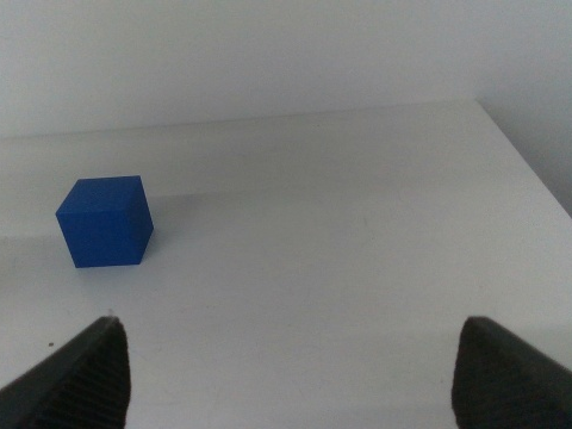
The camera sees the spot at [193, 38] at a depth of 23.6in.
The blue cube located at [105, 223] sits 15.3in from the camera.
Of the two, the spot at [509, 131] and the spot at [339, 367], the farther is the spot at [509, 131].
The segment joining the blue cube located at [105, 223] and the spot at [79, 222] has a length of 0.7in.
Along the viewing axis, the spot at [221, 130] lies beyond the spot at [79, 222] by 9.2in.
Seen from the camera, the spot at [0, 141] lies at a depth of 25.4in.
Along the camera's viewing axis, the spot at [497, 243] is 15.9in out.
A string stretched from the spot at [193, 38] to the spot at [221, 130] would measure 4.1in.
